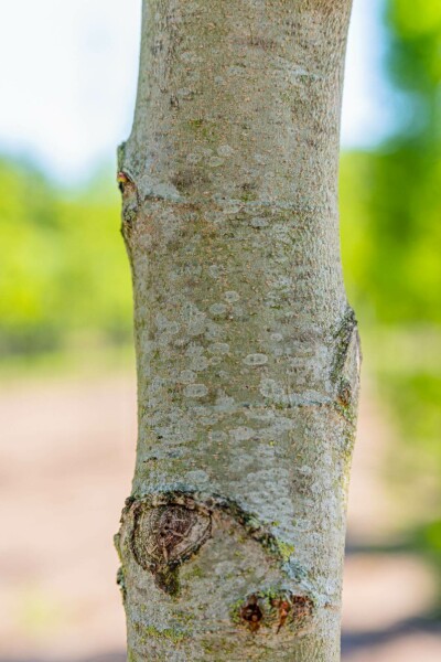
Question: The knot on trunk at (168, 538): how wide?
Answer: Approximately 0.035 metres.

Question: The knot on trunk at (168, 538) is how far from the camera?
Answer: Approximately 0.636 metres.

